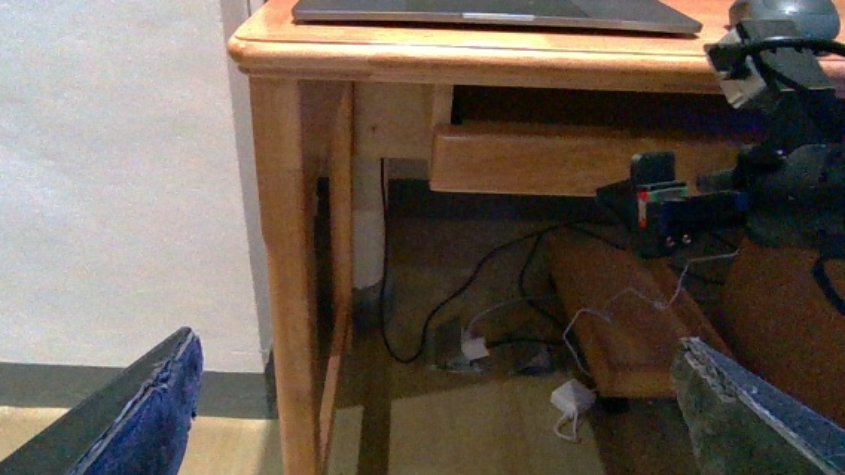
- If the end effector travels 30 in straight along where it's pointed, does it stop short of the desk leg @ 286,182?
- no
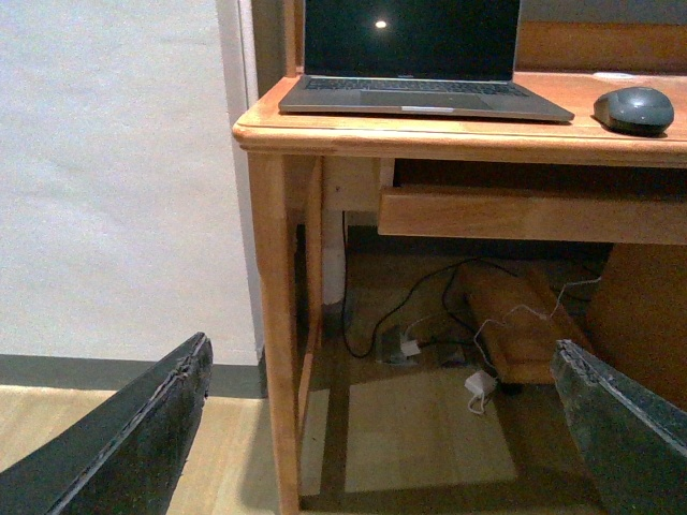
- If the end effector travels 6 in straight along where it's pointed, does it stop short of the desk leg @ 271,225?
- yes
